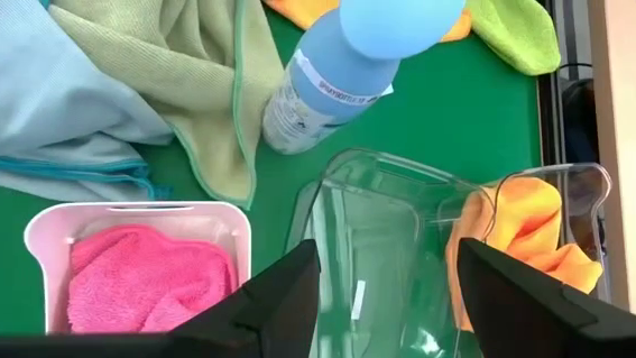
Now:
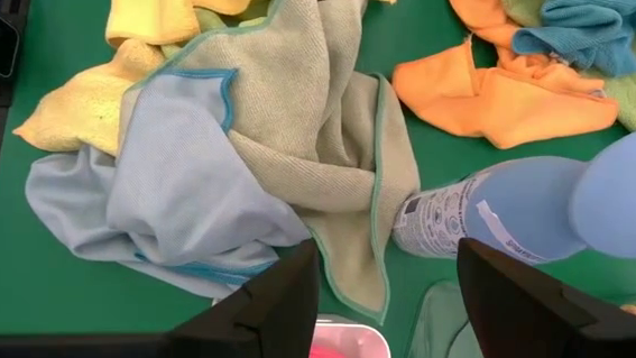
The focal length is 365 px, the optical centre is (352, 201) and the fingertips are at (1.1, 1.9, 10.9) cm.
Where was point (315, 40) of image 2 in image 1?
out of view
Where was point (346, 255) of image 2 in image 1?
[214, 154]
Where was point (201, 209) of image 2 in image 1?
[23, 87]
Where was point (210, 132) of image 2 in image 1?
[24, 4]
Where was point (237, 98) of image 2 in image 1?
out of view
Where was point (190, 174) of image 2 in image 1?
[2, 46]
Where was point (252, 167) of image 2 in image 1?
[82, 45]
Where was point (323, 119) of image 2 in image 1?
[171, 8]
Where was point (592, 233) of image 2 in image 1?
[363, 41]
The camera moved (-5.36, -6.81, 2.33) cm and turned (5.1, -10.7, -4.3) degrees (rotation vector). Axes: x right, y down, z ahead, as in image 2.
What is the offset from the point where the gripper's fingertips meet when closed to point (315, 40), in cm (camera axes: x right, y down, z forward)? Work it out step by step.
Same point in image 1: out of view, so can't triangulate
Depth by eye ~ 26.5 cm
Right of the camera = (x - centre x) * depth / focal length = (315 - 352) * 26.5 / 365 = -2.7 cm
Down from the camera = (y - centre y) * depth / focal length = (40 - 201) * 26.5 / 365 = -11.7 cm
Offset = (right, down, depth) - fingertips = (-2.7, -11.7, 26.5) - (1.1, 1.9, 10.9) = (-3.8, -13.6, 15.6) cm
Between the fingers? no
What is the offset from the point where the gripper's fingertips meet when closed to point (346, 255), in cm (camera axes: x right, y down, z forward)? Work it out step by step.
Same point in image 1: (214, 154)
Lens distortion: small
With the camera's turn undone = (214, 154) rotated by (-5.1, 10.7, 4.3) degrees = (291, 181)
Shift in y = 181 - 255 = -74 px
Pixels from centre = 181 - 201 = -20 px
Depth = (focal length * move down - pixels from centre * move ahead) / shift = (365 * (-6.81) - (-20) * 2.33) / (-74) = (-2485.65 - (-46.6)) / (-74) = -2439.05 / (-74) = 33.0 cm
Right of the camera = (x - centre x) * depth / focal length = (346 - 352) * 33.0 / 365 = -0.5 cm
Down from the camera = (y - centre y) * depth / focal length = (255 - 201) * 33.0 / 365 = 4.9 cm
Offset = (right, down, depth) - fingertips = (-0.5, 4.9, 33.0) - (1.1, 1.9, 10.9) = (-1.6, 3.0, 22.1) cm
Between the fingers? no
